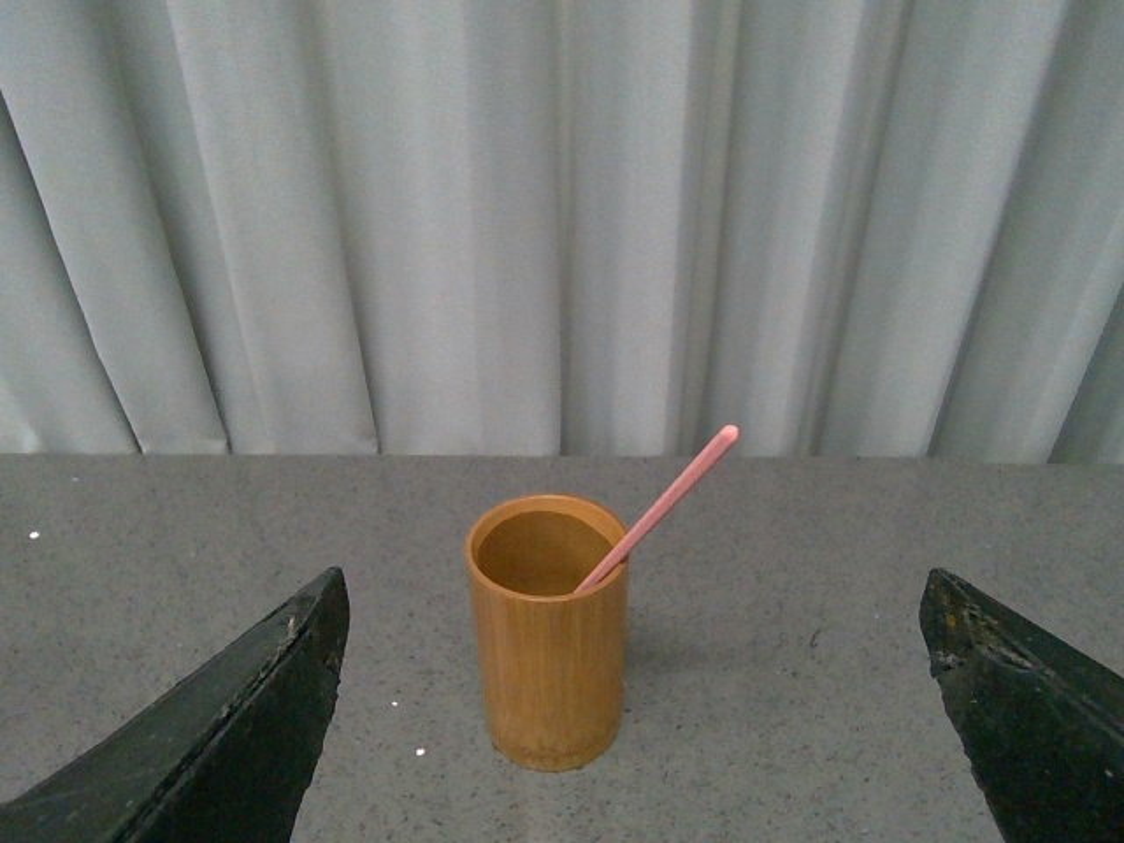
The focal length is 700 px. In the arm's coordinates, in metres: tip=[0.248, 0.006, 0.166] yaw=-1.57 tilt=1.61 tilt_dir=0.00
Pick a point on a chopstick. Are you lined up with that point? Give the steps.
Chopstick: pixel (661, 510)
Where the gripper would land if lowered straight down: below the image
Offset right in the image ≈ 0.031 m
Offset up in the image ≈ 0.174 m
Image right, in the arm's axes = (cos(yaw), sin(yaw)) = (cos(-1.57), sin(-1.57)) = (0.001, -1.000)
Image up, in the arm's axes = (-sin(yaw), cos(yaw)) = (1.000, 0.001)
Move = offset right * image right + offset up * image up = 0.031 * (0.001, -1.000) + 0.174 * (1.000, 0.001) = (0.174, -0.031) m
Goal = tip + move = (0.248, 0.006) + (0.174, -0.031) = (0.422, -0.025) m
Distance to move = sqrt(0.174^2 + (-0.031)^2) = 0.177 m
Lined up (within 0.02 m)? 0.177 >= 0.02, so no
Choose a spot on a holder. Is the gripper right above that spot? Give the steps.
Holder: pixel (550, 677)
Where the gripper would land if lowered straight down: below the image
Offset right in the image ≈ -0.020 m
Offset up in the image ≈ 0.167 m
Image right, in the arm's axes = (cos(yaw), sin(yaw)) = (cos(-1.57), sin(-1.57)) = (0.001, -1.000)
Image up, in the arm's axes = (-sin(yaw), cos(yaw)) = (1.000, 0.001)
Move = offset right * image right + offset up * image up = -0.020 * (0.001, -1.000) + 0.167 * (1.000, 0.001) = (0.167, 0.020) m
Goal = tip + move = (0.248, 0.006) + (0.167, 0.020) = (0.415, 0.026) m
Distance to move = sqrt(0.167^2 + 0.020^2) = 0.168 m
Lined up (within 0.02 m)? 0.168 >= 0.02, so no
